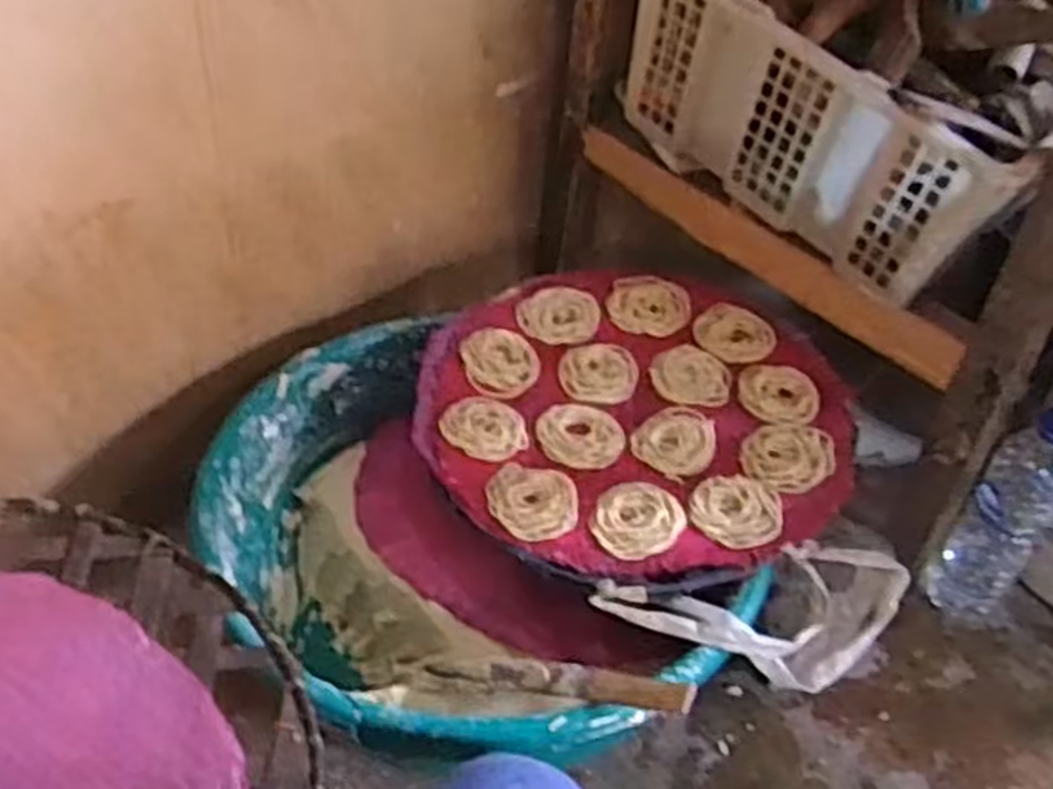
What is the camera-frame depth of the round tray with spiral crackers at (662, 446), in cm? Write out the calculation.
Edges: (412, 427), (856, 427)
Actual size across the line of sight: about 36.7 cm
Apparent size = 856 - 412 = 444 px
Focal length: about 1020 px
Depth = focal length * actual size / apparent size = 1020 * 36.7 / 444 = 84.3 cm
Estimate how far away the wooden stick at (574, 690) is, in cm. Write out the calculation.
Edges: (424, 673), (696, 693)
Actual size across the line of sight: about 18.4 cm
Apparent size = sqrt((696 - 424)^2 + (693 - 673)^2) = 273 px
Depth = focal length * actual size / apparent size = 1020 * 18.4 / 273 = 68.7 cm
